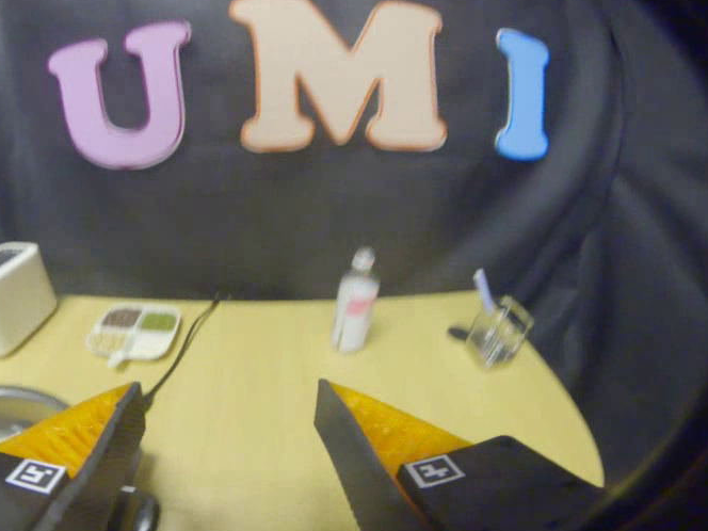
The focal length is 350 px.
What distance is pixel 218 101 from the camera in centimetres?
46.2

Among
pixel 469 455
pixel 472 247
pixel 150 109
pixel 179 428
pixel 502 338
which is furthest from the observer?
pixel 472 247

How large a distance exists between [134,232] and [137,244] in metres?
0.029

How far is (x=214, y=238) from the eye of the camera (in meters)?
0.599

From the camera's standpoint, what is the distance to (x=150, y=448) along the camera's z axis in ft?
1.007

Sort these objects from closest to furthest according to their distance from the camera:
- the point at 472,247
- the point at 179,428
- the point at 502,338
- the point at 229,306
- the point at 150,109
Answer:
the point at 179,428
the point at 150,109
the point at 502,338
the point at 229,306
the point at 472,247

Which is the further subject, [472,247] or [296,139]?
[472,247]

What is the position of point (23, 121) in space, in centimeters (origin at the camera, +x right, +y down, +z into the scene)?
(-55.7, -30.4, 34.2)

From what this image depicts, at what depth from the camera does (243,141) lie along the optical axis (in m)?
0.509

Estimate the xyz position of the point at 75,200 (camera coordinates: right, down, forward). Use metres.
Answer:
(-0.508, -0.139, 0.471)

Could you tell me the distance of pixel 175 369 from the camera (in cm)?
44.5

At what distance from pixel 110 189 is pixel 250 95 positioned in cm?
32.0

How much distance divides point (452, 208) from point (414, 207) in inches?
3.44

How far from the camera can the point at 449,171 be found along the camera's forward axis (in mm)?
620

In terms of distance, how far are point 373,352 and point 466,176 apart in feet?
1.326

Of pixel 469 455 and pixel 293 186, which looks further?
pixel 293 186

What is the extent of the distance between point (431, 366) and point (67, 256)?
2.456 ft

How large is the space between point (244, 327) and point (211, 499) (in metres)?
0.357

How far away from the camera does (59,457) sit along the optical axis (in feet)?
0.179

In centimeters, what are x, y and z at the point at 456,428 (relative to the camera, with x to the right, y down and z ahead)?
(17.0, 25.6, 43.3)

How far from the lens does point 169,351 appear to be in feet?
1.561

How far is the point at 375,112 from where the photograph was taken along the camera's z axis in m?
0.528

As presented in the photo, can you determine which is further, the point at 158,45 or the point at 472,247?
the point at 472,247
